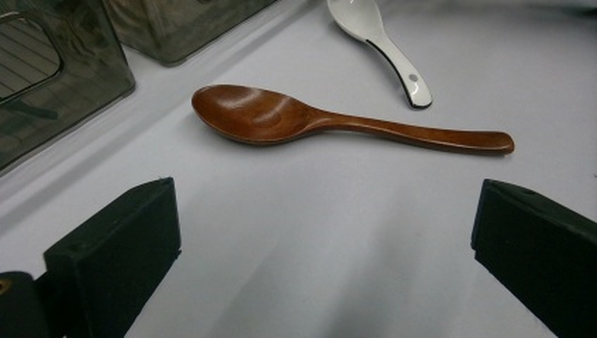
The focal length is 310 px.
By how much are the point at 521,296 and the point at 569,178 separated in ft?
0.473

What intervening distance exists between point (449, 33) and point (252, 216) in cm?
23.5

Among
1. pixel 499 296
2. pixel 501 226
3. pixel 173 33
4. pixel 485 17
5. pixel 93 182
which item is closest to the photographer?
pixel 501 226

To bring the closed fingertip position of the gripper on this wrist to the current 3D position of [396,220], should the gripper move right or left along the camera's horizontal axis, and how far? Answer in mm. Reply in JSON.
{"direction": "right", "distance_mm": 38}

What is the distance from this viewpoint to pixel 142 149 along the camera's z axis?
0.543 feet

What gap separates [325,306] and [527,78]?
0.226 m

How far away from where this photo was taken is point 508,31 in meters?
0.267

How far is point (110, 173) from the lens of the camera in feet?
0.509

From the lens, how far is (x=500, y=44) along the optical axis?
0.831ft

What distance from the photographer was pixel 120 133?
172 millimetres

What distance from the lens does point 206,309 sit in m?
0.120

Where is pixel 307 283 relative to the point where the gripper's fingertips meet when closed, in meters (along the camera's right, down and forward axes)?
(-0.006, 0.041, 0.014)

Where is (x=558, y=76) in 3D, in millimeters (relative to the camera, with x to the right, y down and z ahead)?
(196, -70, 228)

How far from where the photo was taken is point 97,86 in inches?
6.82

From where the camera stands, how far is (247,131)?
0.165 meters

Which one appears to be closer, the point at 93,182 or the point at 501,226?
the point at 501,226

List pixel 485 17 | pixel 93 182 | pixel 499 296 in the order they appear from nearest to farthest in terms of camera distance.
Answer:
pixel 499 296 → pixel 93 182 → pixel 485 17

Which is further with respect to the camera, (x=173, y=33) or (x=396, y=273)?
(x=173, y=33)

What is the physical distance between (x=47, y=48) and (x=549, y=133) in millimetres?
283

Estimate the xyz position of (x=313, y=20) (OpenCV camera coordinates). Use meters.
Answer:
(0.012, -0.127, 0.260)

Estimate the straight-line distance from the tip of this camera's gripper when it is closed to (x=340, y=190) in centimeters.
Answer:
4.5

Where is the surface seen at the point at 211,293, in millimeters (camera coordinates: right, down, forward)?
(-35, 50, 123)

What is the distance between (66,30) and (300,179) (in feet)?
0.444

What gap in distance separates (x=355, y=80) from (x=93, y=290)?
19.3 cm

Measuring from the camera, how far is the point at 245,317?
0.389 ft

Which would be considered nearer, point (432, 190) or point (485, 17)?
point (432, 190)

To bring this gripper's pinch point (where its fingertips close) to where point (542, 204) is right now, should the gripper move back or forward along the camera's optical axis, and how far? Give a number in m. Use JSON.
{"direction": "back", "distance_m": 0.046}
